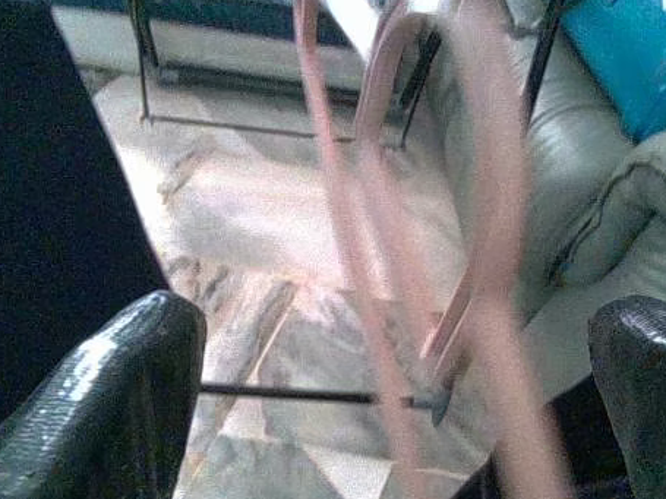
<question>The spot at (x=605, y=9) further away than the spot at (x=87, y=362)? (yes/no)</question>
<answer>yes</answer>
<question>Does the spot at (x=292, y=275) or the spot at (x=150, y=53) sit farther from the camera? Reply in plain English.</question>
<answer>The spot at (x=150, y=53), by depth.</answer>
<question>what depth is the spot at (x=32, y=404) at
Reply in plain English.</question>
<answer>Its depth is about 0.068 meters.</answer>
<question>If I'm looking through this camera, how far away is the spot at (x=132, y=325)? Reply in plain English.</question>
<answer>The camera is 0.082 meters from the spot at (x=132, y=325).</answer>
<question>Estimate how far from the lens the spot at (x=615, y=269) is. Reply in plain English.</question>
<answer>Estimated at 0.674 meters.</answer>
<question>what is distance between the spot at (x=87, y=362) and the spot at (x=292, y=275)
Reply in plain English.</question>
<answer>Approximately 0.972 meters.</answer>
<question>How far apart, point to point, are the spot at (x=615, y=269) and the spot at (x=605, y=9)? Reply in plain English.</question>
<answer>Roughly 0.343 meters in a straight line.</answer>
